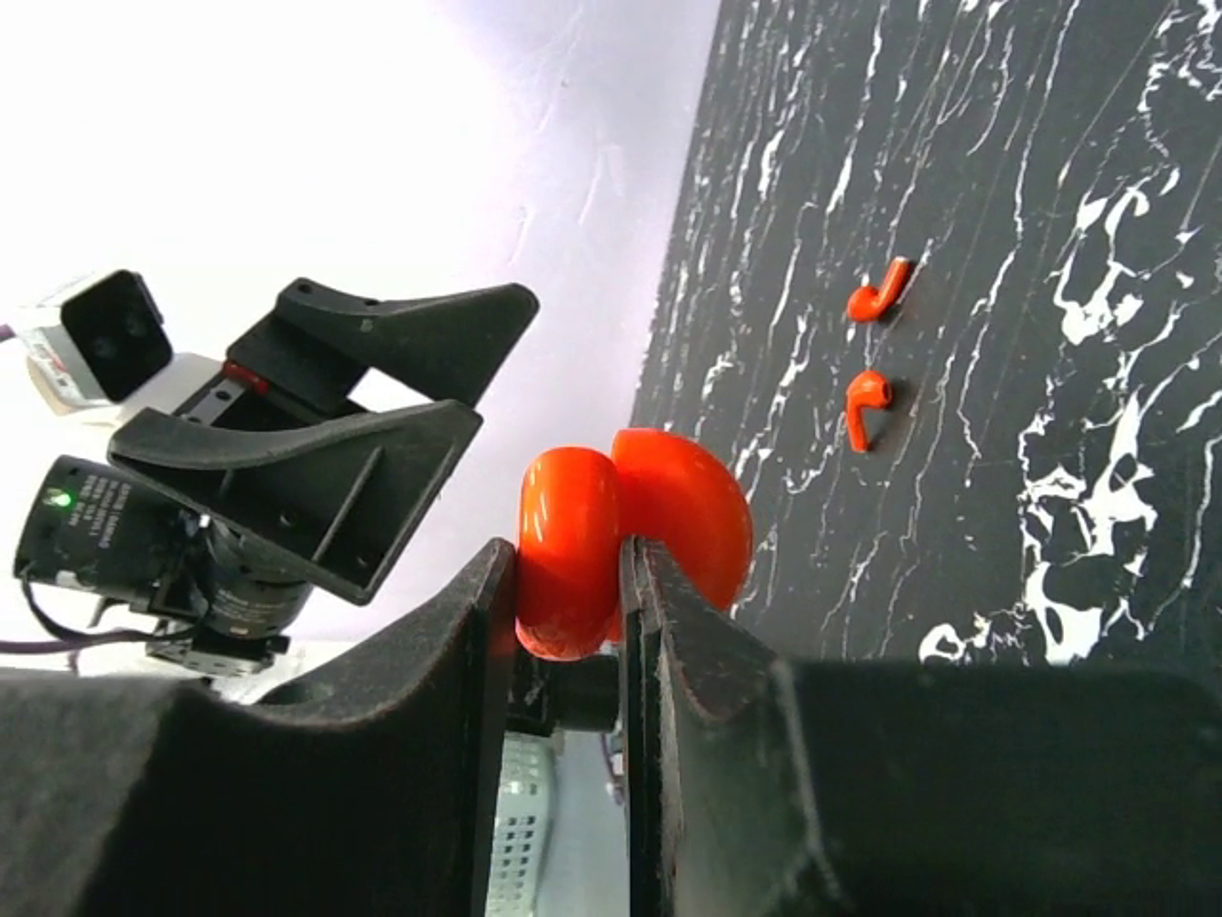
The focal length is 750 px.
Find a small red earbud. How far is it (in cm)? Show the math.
Position in the image: (867, 390)
Opposite edges: (849, 437), (879, 375)
Apparent size = √((879 - 849)² + (437 - 375)²) = 69 px
Real size ≈ 2.8 cm
Depth = focal length · real size / apparent size = 750 · 2.8 / 69 = 30.4 cm
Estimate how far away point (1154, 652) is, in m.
0.165
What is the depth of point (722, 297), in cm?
53.4
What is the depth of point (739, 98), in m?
0.559
